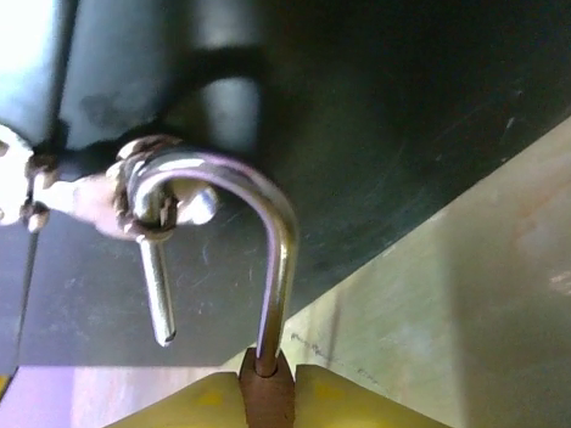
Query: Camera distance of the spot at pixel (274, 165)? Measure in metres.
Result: 0.07
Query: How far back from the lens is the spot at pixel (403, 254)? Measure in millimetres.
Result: 104
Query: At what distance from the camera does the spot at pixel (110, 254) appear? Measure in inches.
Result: 4
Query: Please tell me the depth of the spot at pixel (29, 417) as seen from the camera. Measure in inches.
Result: 24
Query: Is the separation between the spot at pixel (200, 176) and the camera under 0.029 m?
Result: no
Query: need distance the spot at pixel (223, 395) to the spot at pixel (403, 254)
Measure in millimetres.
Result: 48
